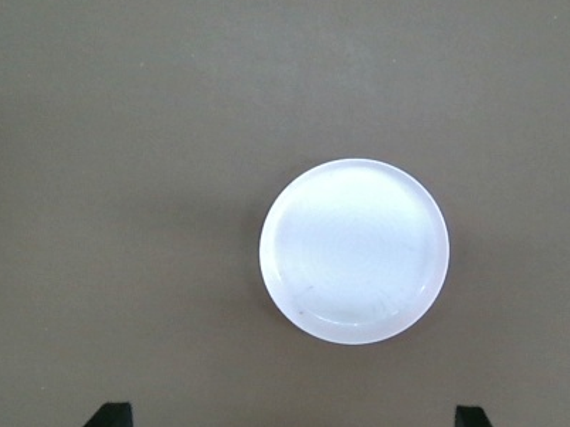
Prompt: How far back from the lens is pixel x=33, y=315, in centimetres? Tell me briefly.
Response: The camera is 58.4 centimeters from pixel x=33, y=315.

Prompt: distance from camera to pixel x=186, y=80, in centimetres? Tell me briefly.
Response: 53.6 centimeters, roughly.

Prompt: What depth does the camera see pixel x=498, y=37 at, in centimetres? Tell me briefly.
Response: Depth: 50.7 centimeters.

